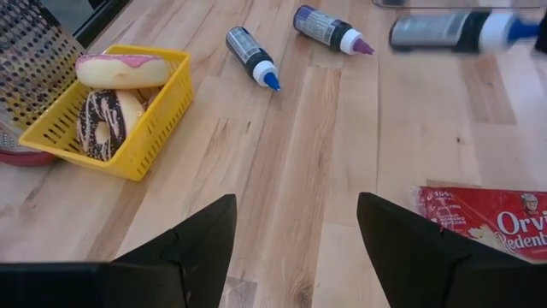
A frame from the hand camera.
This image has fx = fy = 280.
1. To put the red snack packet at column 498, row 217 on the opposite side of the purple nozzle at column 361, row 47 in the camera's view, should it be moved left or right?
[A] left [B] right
[A]
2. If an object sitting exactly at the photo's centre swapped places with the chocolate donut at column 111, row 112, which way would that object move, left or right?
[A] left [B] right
[A]
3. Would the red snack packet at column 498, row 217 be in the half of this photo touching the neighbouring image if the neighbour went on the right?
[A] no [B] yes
[B]
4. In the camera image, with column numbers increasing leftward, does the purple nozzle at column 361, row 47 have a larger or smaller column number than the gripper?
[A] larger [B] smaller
[B]
